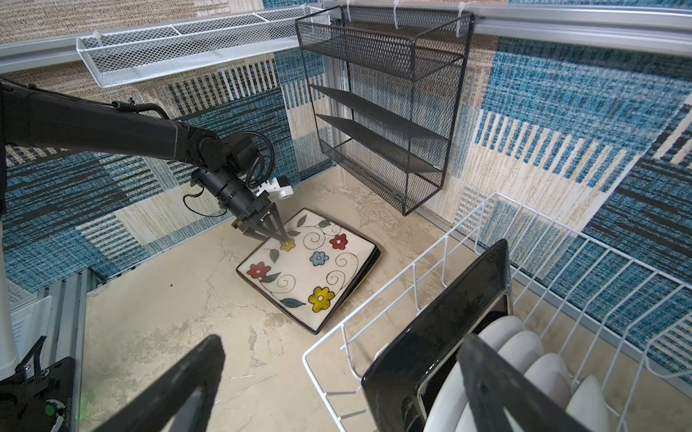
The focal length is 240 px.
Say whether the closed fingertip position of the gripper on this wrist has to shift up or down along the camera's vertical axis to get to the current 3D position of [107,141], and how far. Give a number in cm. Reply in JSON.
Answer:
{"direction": "up", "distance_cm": 13.3}

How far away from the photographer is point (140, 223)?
0.61 m

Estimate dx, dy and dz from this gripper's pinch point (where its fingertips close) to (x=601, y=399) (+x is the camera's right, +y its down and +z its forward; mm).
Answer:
(234, 106, 125)

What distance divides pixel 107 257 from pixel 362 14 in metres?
0.80

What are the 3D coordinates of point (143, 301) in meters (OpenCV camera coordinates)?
(-0.419, 0.172, 0.513)

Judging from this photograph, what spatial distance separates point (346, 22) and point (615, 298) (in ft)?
2.30

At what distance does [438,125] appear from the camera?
0.52m

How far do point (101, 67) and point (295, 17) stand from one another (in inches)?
15.50

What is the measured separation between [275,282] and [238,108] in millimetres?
419

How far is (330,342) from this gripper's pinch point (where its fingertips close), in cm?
36.9

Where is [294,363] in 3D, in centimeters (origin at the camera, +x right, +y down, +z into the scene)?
(-7.9, 23.4, 40.7)

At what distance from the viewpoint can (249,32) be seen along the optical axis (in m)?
0.53

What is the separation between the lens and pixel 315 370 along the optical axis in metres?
0.40

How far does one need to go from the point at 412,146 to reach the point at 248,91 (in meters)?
0.43

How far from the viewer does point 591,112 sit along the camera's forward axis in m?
0.33

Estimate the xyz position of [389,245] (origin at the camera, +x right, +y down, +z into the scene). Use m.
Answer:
(0.111, 0.068, 0.569)

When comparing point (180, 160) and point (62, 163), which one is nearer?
point (180, 160)

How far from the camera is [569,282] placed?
1.430 ft

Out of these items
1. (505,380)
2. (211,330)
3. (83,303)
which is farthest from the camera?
(83,303)

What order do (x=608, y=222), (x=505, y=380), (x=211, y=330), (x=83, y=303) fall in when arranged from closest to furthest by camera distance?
(x=505, y=380) < (x=608, y=222) < (x=211, y=330) < (x=83, y=303)

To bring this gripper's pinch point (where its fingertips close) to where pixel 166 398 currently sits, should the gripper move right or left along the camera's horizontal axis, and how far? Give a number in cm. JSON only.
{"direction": "left", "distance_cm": 4.9}

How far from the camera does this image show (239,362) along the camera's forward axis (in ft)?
1.36

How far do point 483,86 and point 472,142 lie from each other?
0.10 metres

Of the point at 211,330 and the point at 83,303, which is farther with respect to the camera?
the point at 83,303

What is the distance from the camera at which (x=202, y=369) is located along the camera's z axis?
82 mm

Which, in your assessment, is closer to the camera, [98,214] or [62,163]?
[62,163]

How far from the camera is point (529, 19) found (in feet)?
1.00
